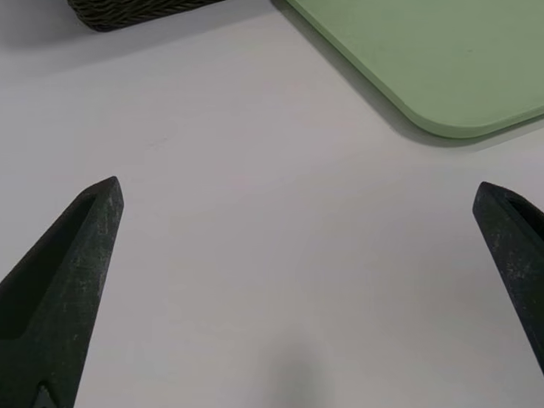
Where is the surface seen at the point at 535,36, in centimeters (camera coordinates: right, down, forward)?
(19.5, -12.4, 35.4)

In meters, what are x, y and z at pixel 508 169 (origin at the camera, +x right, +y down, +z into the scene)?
(0.132, -0.019, 0.267)

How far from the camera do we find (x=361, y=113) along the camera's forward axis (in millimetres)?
310

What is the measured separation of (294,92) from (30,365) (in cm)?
28.6

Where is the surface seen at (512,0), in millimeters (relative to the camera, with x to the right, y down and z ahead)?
(197, -167, 393)

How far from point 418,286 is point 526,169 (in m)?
0.104

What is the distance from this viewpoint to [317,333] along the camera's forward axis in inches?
8.23

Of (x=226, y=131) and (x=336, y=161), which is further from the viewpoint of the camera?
(x=226, y=131)

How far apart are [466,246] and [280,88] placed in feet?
0.557

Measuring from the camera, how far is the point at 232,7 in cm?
42.8

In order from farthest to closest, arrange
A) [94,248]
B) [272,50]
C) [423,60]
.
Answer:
[272,50]
[423,60]
[94,248]

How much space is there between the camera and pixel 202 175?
282mm

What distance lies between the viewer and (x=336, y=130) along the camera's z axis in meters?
0.300

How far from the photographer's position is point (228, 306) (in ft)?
0.724

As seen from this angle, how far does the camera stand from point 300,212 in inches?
10.09

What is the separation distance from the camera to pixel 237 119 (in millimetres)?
316

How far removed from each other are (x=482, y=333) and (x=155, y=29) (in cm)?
35.0

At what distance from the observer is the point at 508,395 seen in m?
0.185

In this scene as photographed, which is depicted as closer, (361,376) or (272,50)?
(361,376)

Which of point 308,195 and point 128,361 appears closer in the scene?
point 128,361

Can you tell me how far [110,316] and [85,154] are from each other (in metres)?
0.127

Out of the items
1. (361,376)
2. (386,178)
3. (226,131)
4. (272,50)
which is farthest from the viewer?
(272,50)

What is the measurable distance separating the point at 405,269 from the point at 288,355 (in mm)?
70
